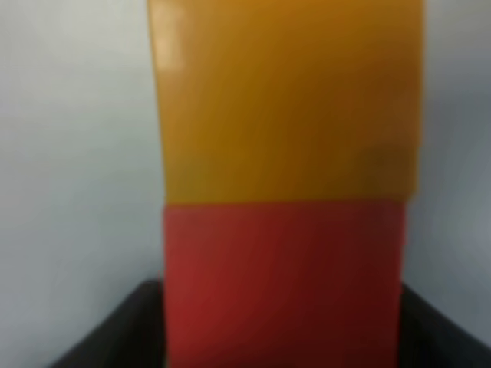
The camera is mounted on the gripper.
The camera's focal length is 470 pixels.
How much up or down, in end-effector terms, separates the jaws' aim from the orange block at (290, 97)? 55 mm up
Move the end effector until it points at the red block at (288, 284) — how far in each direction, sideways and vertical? 5 mm right / 21 mm up
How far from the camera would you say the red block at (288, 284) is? Approx. 90 mm
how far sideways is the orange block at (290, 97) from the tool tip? 5 mm right
